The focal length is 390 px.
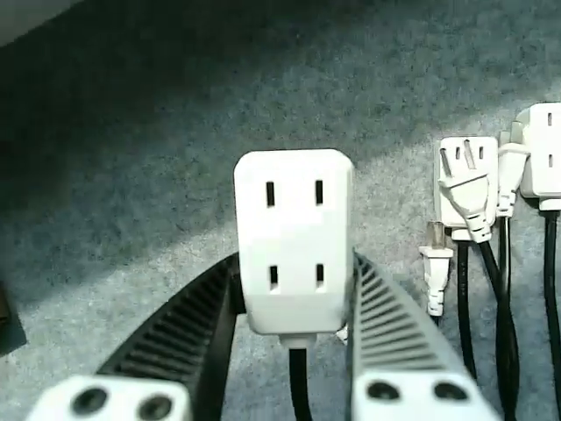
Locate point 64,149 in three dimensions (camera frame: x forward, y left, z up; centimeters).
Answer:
(26.9, 14.6, 4.2)

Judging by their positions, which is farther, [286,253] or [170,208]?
[170,208]

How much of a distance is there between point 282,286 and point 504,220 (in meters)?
0.16

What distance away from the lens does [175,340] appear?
0.300ft

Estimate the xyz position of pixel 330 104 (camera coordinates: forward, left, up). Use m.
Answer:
(0.238, -0.030, 0.064)

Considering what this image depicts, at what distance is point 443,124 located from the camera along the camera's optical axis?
0.746ft

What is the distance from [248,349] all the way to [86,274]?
0.12 meters

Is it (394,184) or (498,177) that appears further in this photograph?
(394,184)

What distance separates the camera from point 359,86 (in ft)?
0.77

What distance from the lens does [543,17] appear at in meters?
0.22

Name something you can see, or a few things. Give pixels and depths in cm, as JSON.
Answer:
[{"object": "white two-prong plug", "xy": [465, 189], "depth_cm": 20.3}, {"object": "smaller plug", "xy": [436, 263], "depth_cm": 22.3}, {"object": "white outlet block", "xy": [294, 237], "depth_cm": 10.9}]

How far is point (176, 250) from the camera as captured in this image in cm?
25.4

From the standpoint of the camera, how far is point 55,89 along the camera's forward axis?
270 mm

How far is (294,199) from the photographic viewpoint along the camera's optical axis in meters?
0.11

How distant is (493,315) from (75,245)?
0.26 m

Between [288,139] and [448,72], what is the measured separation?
0.10 m

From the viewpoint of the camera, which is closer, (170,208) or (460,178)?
(460,178)

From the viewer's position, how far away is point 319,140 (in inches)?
9.42
